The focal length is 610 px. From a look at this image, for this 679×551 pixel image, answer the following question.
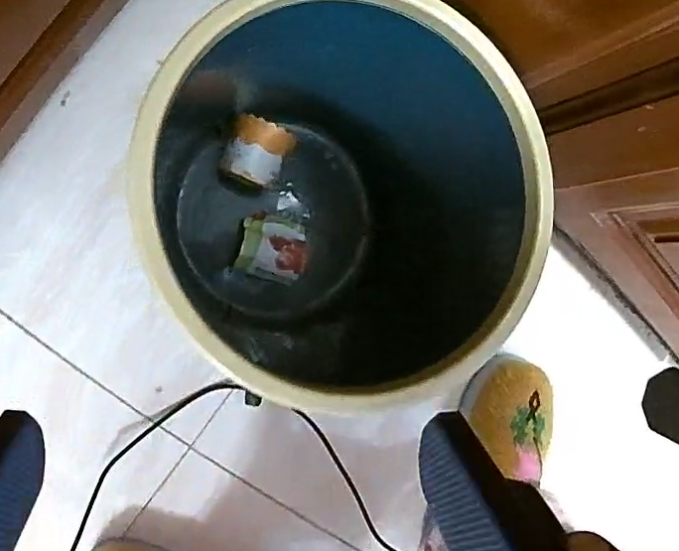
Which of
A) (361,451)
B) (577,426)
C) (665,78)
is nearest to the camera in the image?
(665,78)

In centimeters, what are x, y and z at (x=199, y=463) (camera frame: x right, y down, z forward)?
(-11.9, 16.6, 51.3)

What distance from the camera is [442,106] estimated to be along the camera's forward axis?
1.322ft

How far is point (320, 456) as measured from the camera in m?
0.55

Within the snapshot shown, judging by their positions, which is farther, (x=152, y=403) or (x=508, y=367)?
(x=508, y=367)

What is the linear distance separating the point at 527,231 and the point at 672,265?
0.21 meters

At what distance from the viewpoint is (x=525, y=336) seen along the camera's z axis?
2.030 ft

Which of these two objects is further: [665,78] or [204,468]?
[204,468]

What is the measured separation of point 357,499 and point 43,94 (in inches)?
17.83

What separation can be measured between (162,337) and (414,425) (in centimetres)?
25.3

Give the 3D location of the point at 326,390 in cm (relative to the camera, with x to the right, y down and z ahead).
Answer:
(-0.6, 5.5, 29.3)

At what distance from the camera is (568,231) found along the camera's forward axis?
571 mm

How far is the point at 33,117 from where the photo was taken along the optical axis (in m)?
0.43

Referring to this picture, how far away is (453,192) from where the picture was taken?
0.44 meters

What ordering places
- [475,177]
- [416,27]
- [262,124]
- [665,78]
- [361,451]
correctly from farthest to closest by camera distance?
[361,451], [262,124], [475,177], [416,27], [665,78]

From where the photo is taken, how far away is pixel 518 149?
14.19 inches

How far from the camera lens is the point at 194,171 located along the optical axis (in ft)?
1.60

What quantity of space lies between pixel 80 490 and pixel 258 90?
0.37 metres

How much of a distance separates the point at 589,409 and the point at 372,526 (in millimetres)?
280

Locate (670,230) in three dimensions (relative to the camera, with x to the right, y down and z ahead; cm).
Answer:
(26.2, -3.3, 43.0)

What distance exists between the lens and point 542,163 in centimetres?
35.1

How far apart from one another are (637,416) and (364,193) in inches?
17.62

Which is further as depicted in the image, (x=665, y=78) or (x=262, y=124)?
(x=262, y=124)
